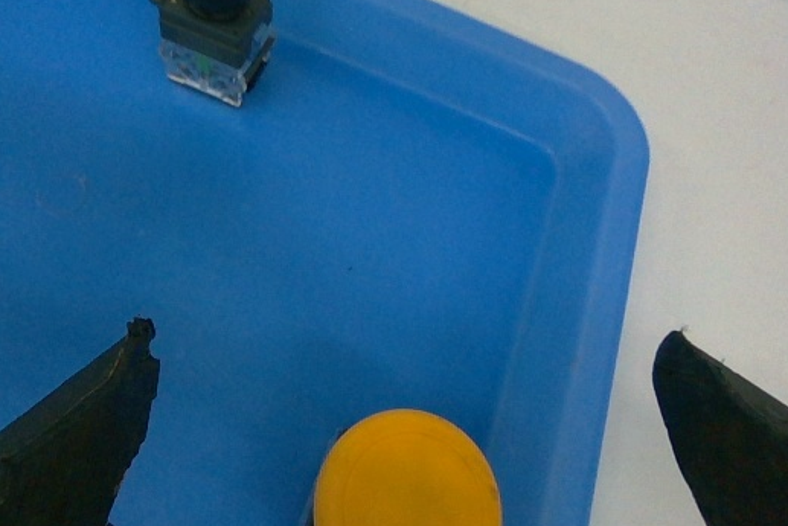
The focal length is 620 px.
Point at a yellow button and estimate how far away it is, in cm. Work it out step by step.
Pixel: (407, 488)
Opposite edges: (314, 488), (499, 488)
Size in pixels = 499 - 314 = 185 px
True size ≈ 3.7 cm
Distance = focal length · true size / size in pixels = 620 · 3.7 / 185 = 12.4 cm
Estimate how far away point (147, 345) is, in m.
0.10
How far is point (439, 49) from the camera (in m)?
0.25
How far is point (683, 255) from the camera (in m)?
0.25
